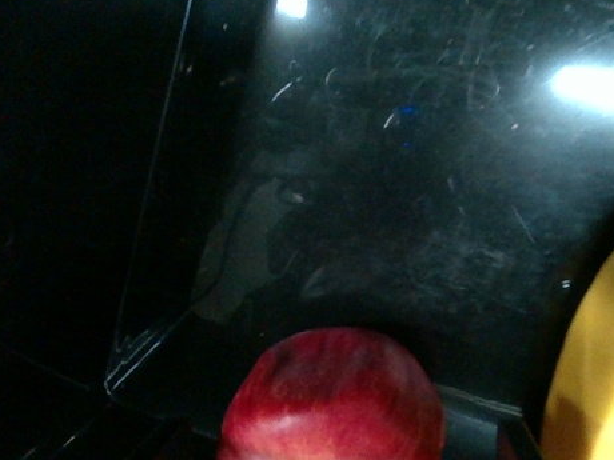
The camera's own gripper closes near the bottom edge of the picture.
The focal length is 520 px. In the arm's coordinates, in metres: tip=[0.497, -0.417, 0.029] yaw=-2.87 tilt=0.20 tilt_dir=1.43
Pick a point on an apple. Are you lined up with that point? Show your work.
Apple: at (333, 443)
Spot straight below the gripper: (344, 447)
Error right in the image ≈ 0.001 m
Error up in the image ≈ 0.023 m
Image right, in the arm's axes = (cos(yaw), sin(yaw)) = (cos(-2.87), sin(-2.87)) = (-0.963, -0.268)
Image up, in the arm's axes = (-sin(yaw), cos(yaw)) = (0.268, -0.963)
Move = error right × image right + error up × image up = 0.001 × (-0.963, -0.268) + 0.023 × (0.268, -0.963) = (0.005, -0.022) m
Goal = tip + move = (0.497, -0.417) + (0.005, -0.022) = (0.502, -0.439) m
Distance to move = √(0.005² + (-0.022)²) = 0.023 m
Lined up (within 0.02 m)? 0.023 ≥ 0.02, so no
